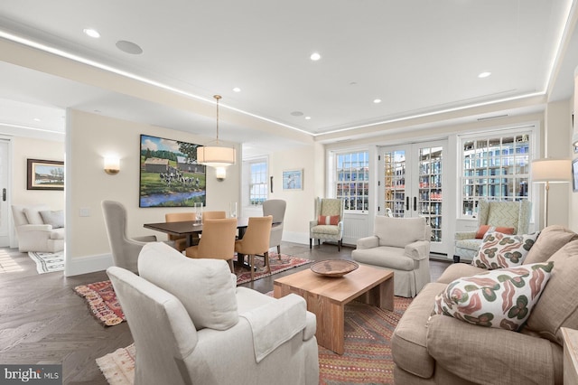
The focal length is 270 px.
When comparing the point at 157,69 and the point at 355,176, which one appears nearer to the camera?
the point at 157,69

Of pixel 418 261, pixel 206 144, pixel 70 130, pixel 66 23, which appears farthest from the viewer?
pixel 206 144

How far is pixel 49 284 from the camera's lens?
356cm

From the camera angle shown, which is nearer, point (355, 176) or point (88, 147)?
point (88, 147)

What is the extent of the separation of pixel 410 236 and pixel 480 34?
7.73ft

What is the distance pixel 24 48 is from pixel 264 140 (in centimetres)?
397

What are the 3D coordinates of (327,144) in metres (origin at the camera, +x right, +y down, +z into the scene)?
(0.97, -1.22, 6.91)

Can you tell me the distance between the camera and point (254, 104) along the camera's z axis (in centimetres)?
454

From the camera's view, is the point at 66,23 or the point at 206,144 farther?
the point at 206,144

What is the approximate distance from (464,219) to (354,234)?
230 cm

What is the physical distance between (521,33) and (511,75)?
3.55 ft

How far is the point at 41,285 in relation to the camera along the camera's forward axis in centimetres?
354

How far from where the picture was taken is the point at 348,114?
5145 millimetres

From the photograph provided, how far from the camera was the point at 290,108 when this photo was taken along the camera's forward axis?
479cm

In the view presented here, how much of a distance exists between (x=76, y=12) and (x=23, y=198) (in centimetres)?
570

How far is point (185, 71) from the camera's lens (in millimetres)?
3367

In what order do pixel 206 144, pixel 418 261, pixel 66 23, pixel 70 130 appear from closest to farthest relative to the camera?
pixel 66 23, pixel 418 261, pixel 70 130, pixel 206 144

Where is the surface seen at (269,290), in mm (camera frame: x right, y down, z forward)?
(-243, 1226, 3414)

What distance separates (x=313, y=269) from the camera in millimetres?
2666

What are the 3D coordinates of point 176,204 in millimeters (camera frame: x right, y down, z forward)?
(-2129, 231, 5168)

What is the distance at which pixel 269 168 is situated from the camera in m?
7.69

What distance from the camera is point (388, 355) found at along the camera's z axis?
6.75 feet

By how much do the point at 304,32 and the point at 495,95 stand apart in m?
3.32
